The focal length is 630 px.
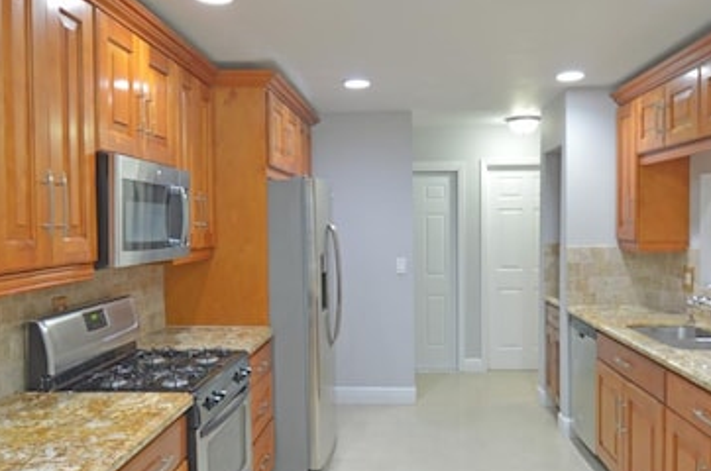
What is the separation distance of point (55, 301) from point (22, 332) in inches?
10.9

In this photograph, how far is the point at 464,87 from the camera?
14.0ft

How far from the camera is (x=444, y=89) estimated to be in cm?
433

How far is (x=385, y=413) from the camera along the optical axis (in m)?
5.00

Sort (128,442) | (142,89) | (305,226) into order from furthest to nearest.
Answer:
(305,226) > (142,89) > (128,442)

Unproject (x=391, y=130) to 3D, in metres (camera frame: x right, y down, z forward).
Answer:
(0.30, -0.85, 5.16)

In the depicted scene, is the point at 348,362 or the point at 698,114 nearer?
the point at 698,114

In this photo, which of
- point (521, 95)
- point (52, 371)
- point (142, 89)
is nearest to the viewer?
point (52, 371)

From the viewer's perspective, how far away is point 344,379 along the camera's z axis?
17.4 feet

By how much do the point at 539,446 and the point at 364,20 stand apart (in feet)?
9.84

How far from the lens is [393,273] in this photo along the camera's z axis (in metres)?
5.17

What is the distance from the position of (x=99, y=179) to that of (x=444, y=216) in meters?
4.40

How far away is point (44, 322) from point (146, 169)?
28.0 inches

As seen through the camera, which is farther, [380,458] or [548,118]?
[548,118]

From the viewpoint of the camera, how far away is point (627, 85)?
3.97m

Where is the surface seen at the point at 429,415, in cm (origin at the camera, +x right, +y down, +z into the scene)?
(59, 143, 493)

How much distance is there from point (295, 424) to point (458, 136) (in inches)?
142

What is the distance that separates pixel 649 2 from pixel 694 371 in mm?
1552

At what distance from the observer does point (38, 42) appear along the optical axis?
6.42 feet

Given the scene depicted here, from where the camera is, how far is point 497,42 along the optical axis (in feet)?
10.6

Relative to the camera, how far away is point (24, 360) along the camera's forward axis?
2.32 m

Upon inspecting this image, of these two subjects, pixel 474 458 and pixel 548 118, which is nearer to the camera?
pixel 474 458

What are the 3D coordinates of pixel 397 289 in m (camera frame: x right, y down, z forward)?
(0.35, 0.45, 5.18)
